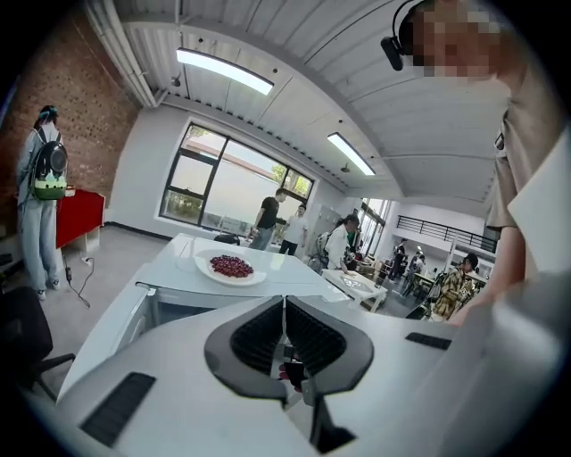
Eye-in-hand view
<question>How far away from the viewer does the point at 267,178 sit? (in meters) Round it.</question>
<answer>roughly 3.4 m</answer>
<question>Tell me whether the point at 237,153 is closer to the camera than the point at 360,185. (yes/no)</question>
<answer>yes</answer>
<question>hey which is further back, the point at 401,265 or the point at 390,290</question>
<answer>the point at 401,265</answer>
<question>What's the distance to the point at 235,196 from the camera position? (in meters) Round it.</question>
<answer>roughly 3.2 m</answer>
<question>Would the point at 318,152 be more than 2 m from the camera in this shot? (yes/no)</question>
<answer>yes</answer>
